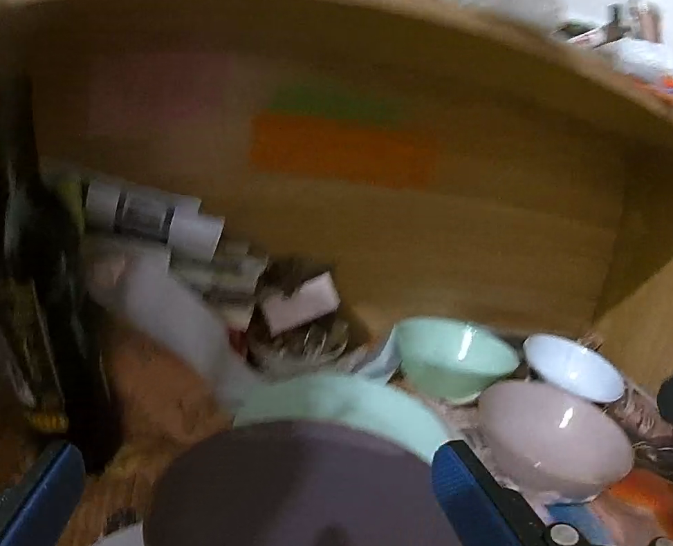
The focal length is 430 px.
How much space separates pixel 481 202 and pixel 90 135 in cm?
43.7

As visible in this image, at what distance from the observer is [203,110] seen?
15.51 inches

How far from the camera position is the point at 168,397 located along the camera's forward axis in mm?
294

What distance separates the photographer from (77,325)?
23.1 centimetres

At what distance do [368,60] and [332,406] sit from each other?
1.119 feet

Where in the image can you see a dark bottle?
(31,291)

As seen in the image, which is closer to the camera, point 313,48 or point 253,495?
point 253,495

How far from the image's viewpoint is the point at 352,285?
19.21 inches

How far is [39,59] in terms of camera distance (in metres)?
0.326

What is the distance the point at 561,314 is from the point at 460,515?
55.6 cm

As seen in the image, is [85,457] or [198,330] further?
[198,330]

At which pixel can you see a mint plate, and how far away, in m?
[342, 405], 0.381 m

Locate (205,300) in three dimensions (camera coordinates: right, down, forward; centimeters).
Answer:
(-10.7, 2.2, 33.9)

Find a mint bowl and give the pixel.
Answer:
(456,350)

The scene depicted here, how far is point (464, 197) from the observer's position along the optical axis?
0.477m

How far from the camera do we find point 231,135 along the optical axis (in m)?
0.409

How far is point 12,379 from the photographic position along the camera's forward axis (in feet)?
0.703

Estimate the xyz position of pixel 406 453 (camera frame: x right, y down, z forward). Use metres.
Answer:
(0.054, 0.126, 0.283)

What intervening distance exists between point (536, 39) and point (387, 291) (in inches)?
13.18

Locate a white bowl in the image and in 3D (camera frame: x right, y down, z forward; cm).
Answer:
(574, 367), at (31.6, 11.0, 48.6)

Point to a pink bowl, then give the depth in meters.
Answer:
(553, 443), 0.361 meters

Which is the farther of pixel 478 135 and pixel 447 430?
pixel 478 135
